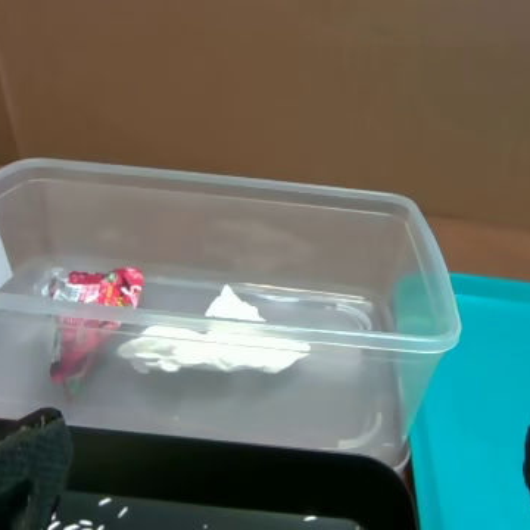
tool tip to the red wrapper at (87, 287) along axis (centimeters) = 25.3
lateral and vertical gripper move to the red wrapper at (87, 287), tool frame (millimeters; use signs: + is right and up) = (-165, -105)
